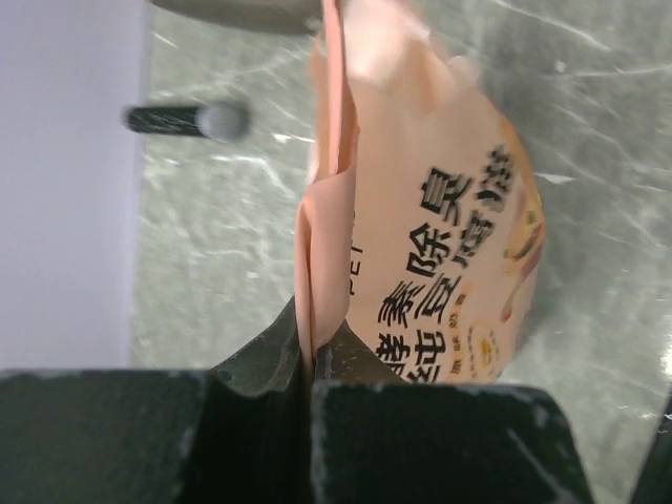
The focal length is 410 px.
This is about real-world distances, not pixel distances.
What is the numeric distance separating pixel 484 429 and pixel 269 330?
81mm

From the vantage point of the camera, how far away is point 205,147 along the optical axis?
56.9 centimetres

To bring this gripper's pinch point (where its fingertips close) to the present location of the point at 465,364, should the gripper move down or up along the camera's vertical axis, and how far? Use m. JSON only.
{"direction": "down", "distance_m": 0.041}

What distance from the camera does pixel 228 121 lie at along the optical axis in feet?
1.622

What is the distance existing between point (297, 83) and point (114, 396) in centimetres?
48.4

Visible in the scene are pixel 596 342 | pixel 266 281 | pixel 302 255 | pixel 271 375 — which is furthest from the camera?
pixel 266 281

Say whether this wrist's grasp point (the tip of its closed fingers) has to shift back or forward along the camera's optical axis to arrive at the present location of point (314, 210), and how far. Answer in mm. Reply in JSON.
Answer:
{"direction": "back", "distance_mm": 52}

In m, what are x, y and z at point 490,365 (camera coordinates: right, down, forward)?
(0.093, 0.066, 0.243)

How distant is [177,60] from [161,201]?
0.207 meters

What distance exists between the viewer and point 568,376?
13.32 inches

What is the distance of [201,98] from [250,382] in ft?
1.883

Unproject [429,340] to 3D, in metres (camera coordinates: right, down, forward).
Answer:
(0.044, 0.040, 0.190)

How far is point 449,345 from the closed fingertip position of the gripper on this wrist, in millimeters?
86

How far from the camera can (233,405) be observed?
43 millimetres

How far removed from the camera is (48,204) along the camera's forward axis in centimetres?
58.7

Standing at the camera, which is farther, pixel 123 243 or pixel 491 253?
pixel 123 243

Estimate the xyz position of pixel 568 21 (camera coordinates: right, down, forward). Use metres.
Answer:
(0.182, -0.182, 0.317)

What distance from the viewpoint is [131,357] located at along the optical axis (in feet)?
2.382

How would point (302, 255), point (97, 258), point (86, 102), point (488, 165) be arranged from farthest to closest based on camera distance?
point (97, 258) > point (86, 102) > point (488, 165) > point (302, 255)

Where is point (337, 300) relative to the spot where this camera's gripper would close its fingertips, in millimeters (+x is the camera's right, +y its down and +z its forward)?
(7, -6, -45)

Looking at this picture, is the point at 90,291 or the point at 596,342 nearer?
the point at 596,342

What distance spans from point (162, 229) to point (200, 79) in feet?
0.765

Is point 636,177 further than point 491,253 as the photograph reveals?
Yes

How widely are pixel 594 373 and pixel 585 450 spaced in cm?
6.7

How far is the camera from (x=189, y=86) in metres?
0.577

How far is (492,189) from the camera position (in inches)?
7.96

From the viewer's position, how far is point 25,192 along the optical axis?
1.840 feet
